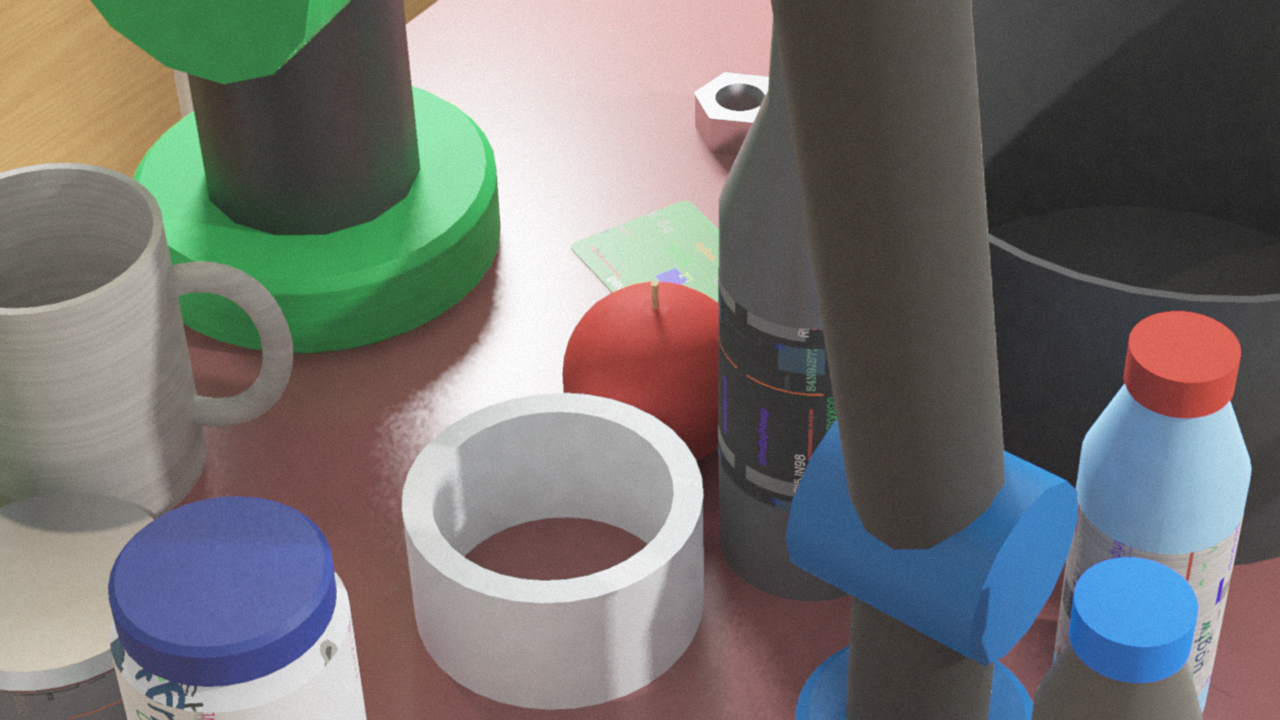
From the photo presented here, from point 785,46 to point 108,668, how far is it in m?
0.332

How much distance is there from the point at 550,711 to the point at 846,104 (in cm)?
30.5

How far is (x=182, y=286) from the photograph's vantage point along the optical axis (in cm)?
77.1

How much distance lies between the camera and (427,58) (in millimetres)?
1017

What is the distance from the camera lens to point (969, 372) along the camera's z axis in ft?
1.850

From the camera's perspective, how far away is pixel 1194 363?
64.4 centimetres

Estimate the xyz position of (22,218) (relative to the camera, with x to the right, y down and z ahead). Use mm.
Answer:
(-208, -48, 802)

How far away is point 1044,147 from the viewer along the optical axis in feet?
2.947

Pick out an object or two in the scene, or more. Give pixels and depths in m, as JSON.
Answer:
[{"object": "bottle", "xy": [1167, 472], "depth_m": 0.656}, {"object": "jar", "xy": [232, 617], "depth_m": 0.609}]

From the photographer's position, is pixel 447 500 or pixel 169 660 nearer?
pixel 169 660

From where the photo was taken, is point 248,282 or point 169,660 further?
point 248,282

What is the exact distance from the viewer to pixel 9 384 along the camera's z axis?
75.4cm

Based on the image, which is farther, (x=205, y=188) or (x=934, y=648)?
(x=205, y=188)

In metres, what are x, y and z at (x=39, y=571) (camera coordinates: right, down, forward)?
(-0.187, 0.066, 0.741)

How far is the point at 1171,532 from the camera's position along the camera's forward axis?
0.663m

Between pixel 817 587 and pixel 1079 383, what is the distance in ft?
0.352

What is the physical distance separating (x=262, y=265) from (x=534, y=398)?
0.136 m

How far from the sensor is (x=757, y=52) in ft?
3.329
